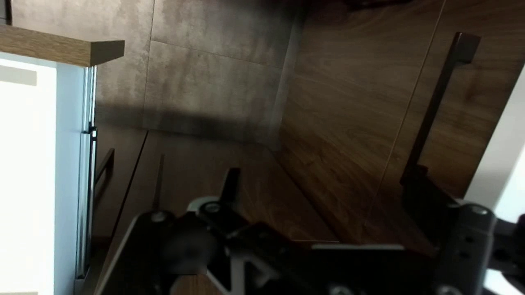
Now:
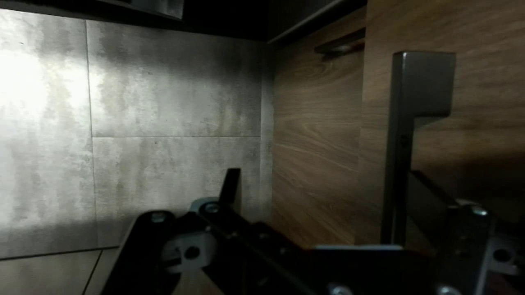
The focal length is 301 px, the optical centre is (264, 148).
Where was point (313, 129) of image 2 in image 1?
[328, 64]
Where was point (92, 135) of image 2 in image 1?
[151, 38]
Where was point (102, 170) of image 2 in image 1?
[154, 69]
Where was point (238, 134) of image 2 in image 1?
[265, 63]
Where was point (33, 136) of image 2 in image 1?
[106, 29]
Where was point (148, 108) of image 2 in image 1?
[198, 25]
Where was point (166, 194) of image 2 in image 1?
[199, 99]
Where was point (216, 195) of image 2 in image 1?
[238, 109]
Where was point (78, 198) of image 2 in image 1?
[132, 87]
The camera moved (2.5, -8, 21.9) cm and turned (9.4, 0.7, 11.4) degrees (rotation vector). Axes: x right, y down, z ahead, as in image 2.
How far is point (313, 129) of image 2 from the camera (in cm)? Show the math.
In image 1: (328, 64)
Lens distortion: small
With the camera's turn undone = (328, 64) rotated by (-9.4, -0.7, -11.4) degrees = (310, 105)
Parallax in y = 105 - 129 = -24 px
Pixels from centre = 105 - 148 = -43 px
Depth = (focal length * move down - pixels from centre * move ahead) / parallax = (301 * (-8) - (-43) * 21.9) / (-24) = (-2408 - (-941.7)) / (-24) = -1466.3 / (-24) = 61.1 cm
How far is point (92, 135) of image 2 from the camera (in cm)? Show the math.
In image 1: (151, 38)
Lens distortion: small
With the camera's turn undone = (151, 38) rotated by (-9.4, -0.7, -11.4) degrees = (137, 114)
Parallax in x = 137 - 92 = 45 px
Pixels from centre = 137 - 264 = -127 px
Depth = (focal length * move right - pixels from centre * move ahead) / parallax = (301 * 2.5 - (-127) * 21.9) / 45 = (752.5 - (-2781.3)) / 45 = 3533.8 / 45 = 78.5 cm
